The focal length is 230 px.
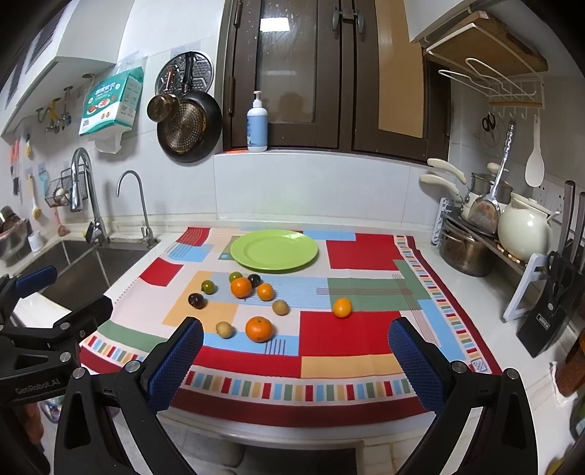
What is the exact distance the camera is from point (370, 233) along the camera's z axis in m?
0.66

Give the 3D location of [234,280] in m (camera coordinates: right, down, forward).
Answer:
(-0.113, 0.054, 0.404)

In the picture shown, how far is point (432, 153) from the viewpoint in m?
0.60

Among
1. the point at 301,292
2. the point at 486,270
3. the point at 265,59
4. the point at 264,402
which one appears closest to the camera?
the point at 264,402

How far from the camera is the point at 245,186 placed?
63.0 centimetres

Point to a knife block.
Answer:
(551, 311)

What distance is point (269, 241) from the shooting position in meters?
0.62

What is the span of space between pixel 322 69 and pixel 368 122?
0.22 meters

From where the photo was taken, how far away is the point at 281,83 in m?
0.55

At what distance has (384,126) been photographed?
591 mm

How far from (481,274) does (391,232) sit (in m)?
0.32

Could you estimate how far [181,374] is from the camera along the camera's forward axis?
7.9cm

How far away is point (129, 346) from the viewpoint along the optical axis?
0.27 meters

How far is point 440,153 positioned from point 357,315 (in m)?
0.63

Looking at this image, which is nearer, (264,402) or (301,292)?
(264,402)

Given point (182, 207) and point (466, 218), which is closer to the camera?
point (466, 218)

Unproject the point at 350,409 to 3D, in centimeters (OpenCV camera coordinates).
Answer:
(6.6, 19.2, 21.9)

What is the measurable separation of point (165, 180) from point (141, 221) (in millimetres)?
191
